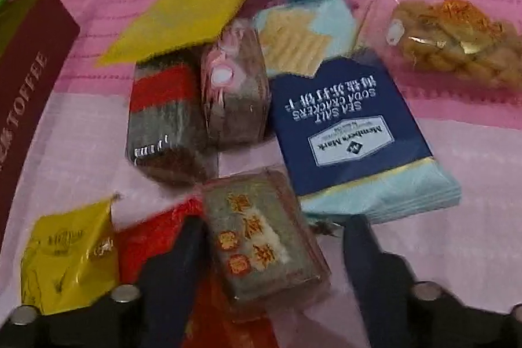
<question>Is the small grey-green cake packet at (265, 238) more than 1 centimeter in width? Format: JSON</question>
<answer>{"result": true}</answer>
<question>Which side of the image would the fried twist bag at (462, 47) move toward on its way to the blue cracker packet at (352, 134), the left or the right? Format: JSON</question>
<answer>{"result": "left"}</answer>
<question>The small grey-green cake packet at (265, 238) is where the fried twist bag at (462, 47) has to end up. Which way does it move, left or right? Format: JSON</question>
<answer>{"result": "left"}</answer>
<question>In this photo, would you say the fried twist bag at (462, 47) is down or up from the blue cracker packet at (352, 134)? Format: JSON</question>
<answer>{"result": "up"}</answer>
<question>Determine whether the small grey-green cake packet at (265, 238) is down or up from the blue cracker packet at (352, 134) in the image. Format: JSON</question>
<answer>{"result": "down"}</answer>
